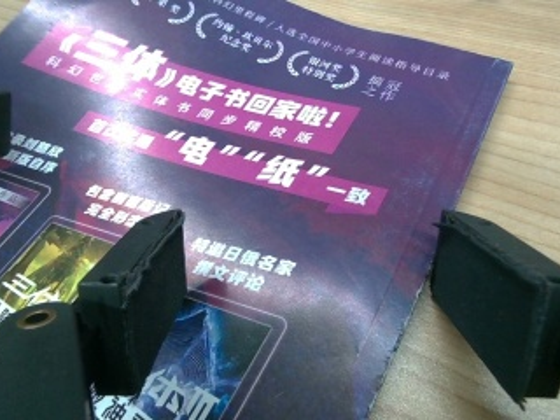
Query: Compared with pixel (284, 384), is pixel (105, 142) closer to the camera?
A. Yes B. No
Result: B.
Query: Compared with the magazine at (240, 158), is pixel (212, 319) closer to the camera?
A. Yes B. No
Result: A.
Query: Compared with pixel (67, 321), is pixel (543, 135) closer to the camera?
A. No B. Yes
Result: A.
